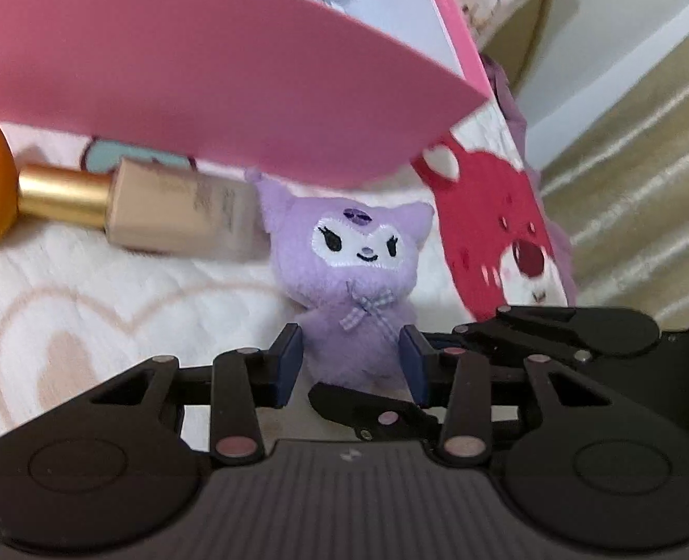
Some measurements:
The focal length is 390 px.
> Has the purple plush toy at pixel <355, 256> got more than 0.08 metres of space between it and the camera?
(A) Yes (B) No
A
> Has the pink box at pixel <188, 78> got more than 0.06 metres of space between it and the camera?
(A) No (B) Yes
B
> Has the point at <166, 83> got more than 0.054 metres of space between it and the camera?
(A) No (B) Yes
B
> Has the point at <120, 140> got more than 0.3 metres of space between it and the camera?
(A) Yes (B) No
B
